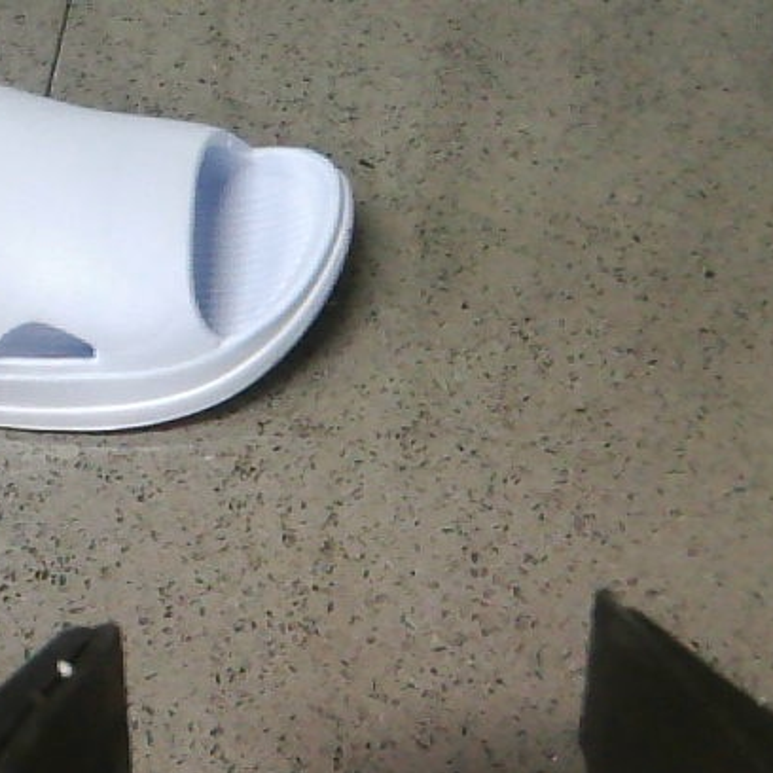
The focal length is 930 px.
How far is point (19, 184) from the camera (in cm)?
26.7
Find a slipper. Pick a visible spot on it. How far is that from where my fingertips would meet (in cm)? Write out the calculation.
Where the fingertips would meet: pixel (357, 688), depth ≈ 11.7 cm
Slipper: pixel (50, 264), depth ≈ 26.2 cm
Forward = object depth − fingertip depth = 26.2 − 11.7 = 14.5 cm
Right of the fingertips ≈ -8.2 cm
Down from the fingertips ≈ -7.9 cm
Straight-line distance = √(forward² + right² + down²) = √(14.5² + (-8.2)² + (-7.9)²) = 18.4 cm
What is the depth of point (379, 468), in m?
0.278
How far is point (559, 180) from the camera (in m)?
0.339
